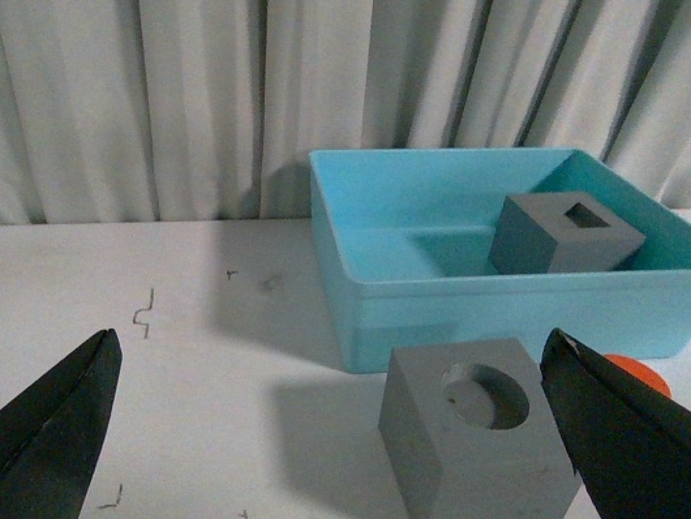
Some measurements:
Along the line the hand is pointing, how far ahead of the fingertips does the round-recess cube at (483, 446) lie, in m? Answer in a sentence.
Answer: The along-axis distance from the fingertips to the round-recess cube at (483, 446) works out to 0.103 m.
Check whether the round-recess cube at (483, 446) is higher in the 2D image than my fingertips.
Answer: No.
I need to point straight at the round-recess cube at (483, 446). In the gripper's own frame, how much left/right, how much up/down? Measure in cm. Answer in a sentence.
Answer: In gripper coordinates, pointing the fingers straight at the round-recess cube at (483, 446) calls for a shift of 10.4 cm to the right and 17.2 cm down.
